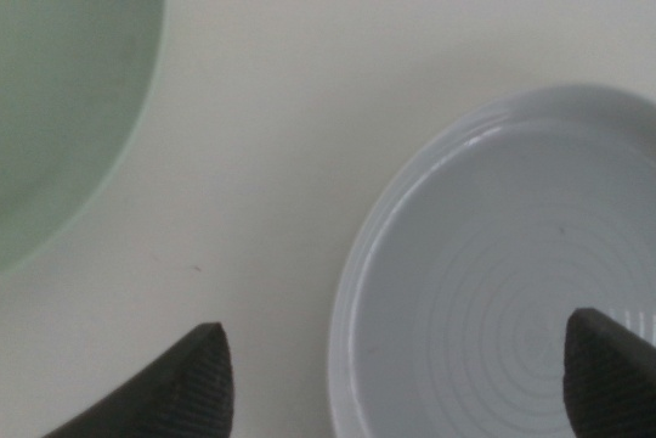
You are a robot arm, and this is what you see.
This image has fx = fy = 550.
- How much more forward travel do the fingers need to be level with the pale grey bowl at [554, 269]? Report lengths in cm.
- approx. 9.4 centimetres
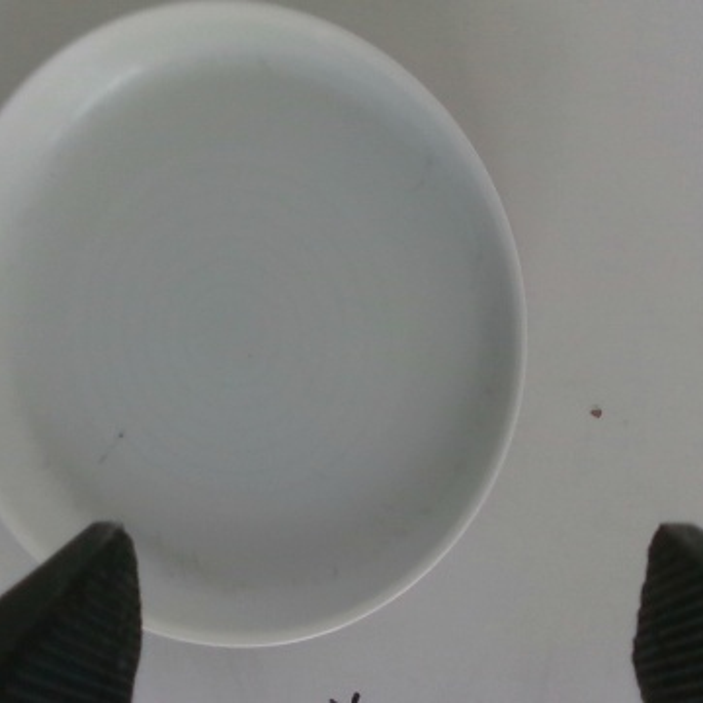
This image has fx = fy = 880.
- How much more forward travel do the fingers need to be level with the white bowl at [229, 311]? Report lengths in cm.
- approx. 17.0 centimetres
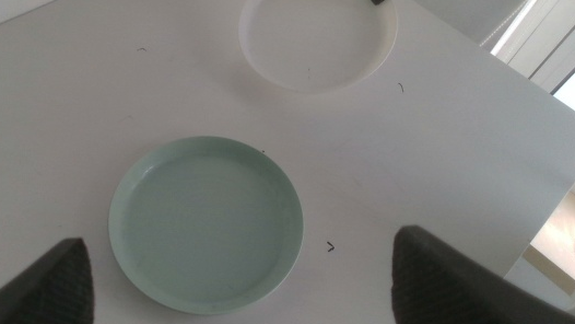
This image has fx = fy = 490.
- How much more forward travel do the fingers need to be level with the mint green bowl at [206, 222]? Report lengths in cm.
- approx. 35.3 centimetres
